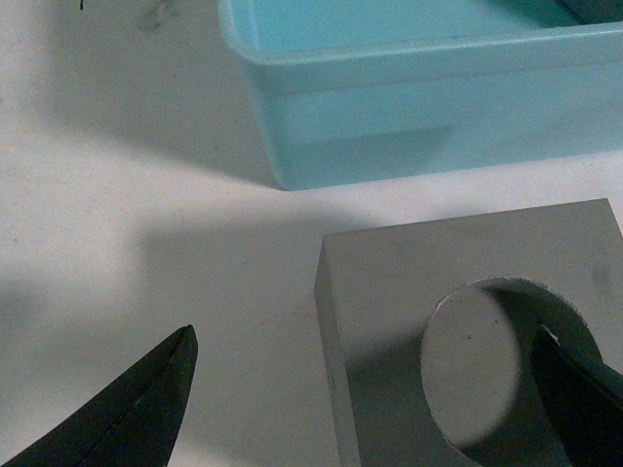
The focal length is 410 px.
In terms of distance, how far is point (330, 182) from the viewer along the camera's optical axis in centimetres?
20.1

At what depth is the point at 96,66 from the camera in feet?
0.742

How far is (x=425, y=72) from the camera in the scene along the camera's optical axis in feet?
0.385

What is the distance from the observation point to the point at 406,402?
0.329ft

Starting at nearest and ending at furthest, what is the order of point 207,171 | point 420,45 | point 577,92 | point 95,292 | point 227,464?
point 420,45 < point 577,92 < point 227,464 < point 95,292 < point 207,171

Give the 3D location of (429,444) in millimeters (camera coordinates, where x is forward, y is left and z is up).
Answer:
(97, -29, -51)

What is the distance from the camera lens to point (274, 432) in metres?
0.169

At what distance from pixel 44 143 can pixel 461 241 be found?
20.6 centimetres

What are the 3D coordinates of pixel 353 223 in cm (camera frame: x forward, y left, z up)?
(20.1, -2.0, 0.5)

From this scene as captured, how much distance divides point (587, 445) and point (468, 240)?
0.180ft

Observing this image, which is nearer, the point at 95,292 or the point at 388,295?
the point at 388,295

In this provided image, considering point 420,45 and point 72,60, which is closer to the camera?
point 420,45

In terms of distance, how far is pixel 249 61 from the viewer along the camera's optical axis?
0.350 ft

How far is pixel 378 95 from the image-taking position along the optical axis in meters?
0.126

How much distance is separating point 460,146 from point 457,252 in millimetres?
80

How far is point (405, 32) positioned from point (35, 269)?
0.232 meters

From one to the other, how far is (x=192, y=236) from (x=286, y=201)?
4.8 centimetres

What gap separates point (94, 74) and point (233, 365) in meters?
0.172

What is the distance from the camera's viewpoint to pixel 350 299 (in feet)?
0.356

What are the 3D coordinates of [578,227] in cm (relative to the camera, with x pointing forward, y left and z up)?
(11.9, -7.9, 0.2)

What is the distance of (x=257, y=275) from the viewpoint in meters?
0.191

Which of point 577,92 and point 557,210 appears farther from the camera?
point 577,92

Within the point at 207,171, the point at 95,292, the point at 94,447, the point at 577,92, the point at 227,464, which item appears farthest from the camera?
the point at 207,171
